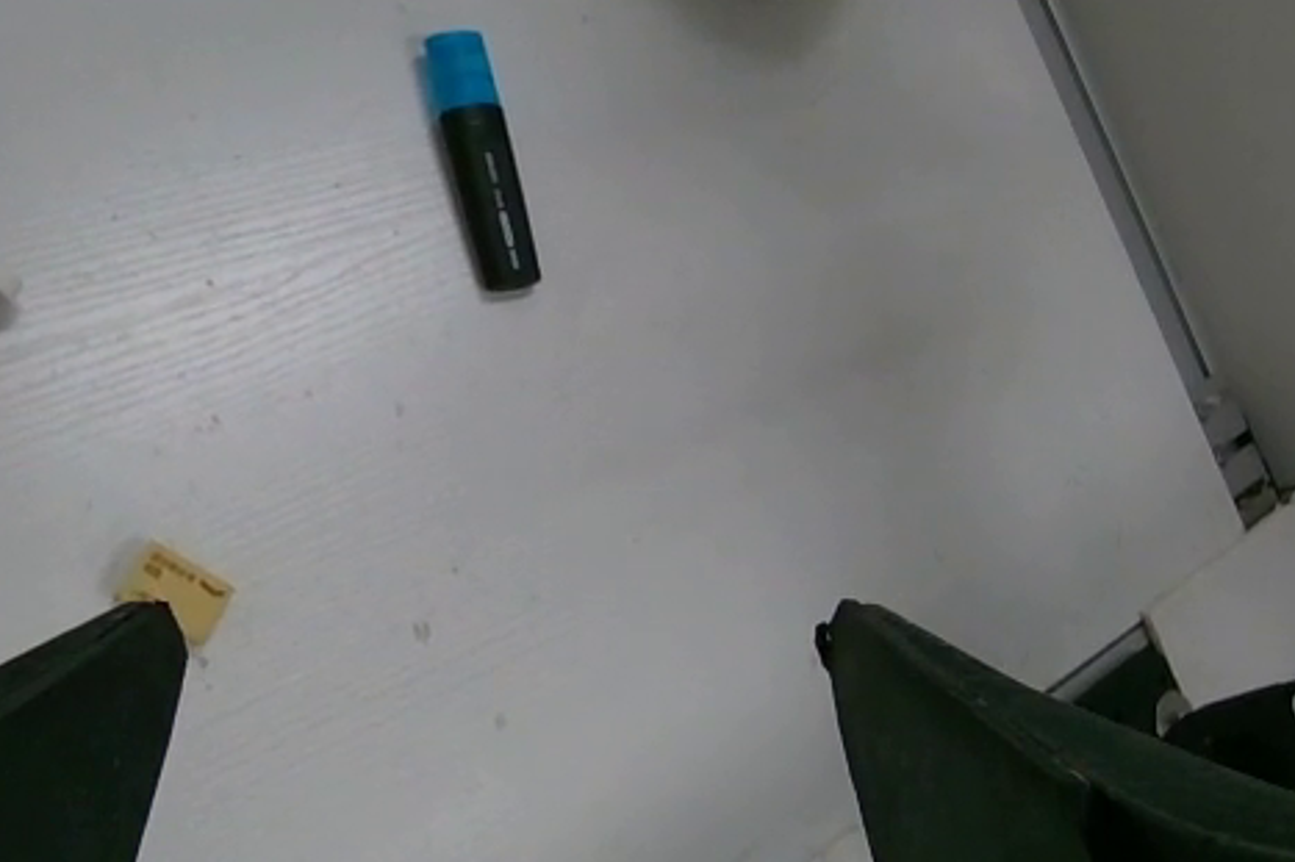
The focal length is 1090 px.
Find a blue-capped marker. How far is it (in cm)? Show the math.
Pixel: (461, 81)
Endpoints: (449, 34), (513, 289)
Size in the image = √((513 − 449)² + (289 − 34)²) = 263 px
Real size ≈ 10.5 cm
Depth = focal length × real size ÷ size in the image = 1090 × 10.5 ÷ 263 = 43.5 cm
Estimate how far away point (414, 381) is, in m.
0.416
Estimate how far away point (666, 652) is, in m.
0.442
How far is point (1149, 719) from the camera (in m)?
0.546
